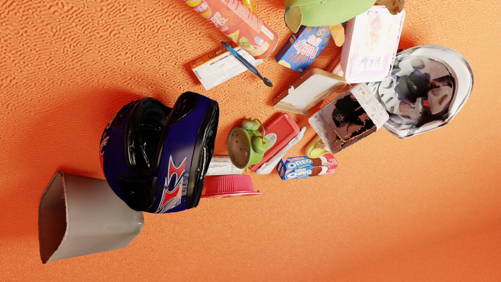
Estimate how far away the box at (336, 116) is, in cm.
95.7
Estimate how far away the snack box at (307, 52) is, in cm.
83.2
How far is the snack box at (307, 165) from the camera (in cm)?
123.7
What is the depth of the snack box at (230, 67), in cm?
81.2
